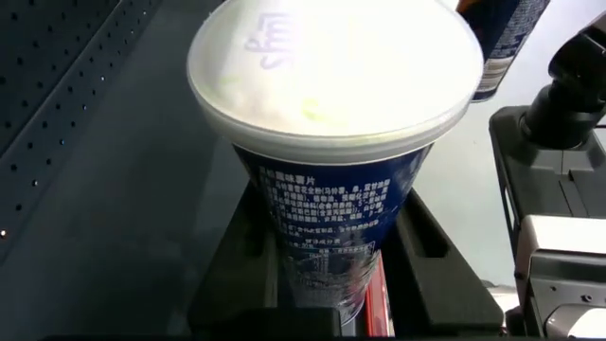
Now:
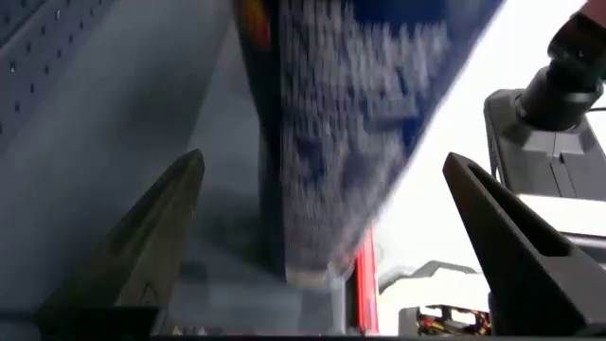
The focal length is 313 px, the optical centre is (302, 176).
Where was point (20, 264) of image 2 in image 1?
[56, 311]
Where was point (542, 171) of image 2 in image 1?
[551, 190]
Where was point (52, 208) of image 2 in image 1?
[82, 256]
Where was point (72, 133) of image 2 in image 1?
[97, 181]
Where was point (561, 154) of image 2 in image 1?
[570, 172]
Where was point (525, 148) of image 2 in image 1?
[533, 166]
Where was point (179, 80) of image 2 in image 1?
[193, 124]
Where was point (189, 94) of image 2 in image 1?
[203, 137]
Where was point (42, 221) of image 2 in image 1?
[73, 268]
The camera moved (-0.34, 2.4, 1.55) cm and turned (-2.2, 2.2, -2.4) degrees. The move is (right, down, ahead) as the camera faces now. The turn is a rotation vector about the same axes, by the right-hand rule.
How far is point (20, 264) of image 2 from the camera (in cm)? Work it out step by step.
Same point in image 1: (56, 311)
Lens distortion: small
Without the rotation = (56, 311) rotated by (2.2, -2.2, 2.4) degrees = (35, 290)
Parallax in y = 290 − 264 = 26 px
Pixels from centre = 290 − 176 = 114 px
Depth = (focal length × move down − pixels from centre × move ahead) / parallax = (313 × 2.4 − 114 × 1.55) / 26 = (751.2 − 176.7) / 26 = 574.5 / 26 = 22.1 cm
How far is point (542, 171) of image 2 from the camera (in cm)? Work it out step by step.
Same point in image 1: (551, 190)
Lens distortion: small
Without the rotation = (551, 190) rotated by (2.2, -2.2, 2.4) degrees = (531, 188)
Parallax in y = 188 − 171 = 17 px
Pixels from centre = 188 − 176 = 12 px
Depth = (focal length × move down − pixels from centre × move ahead) / parallax = (313 × 2.4 − 12 × 1.55) / 17 = (751.2 − 18.6) / 17 = 732.6 / 17 = 43.1 cm
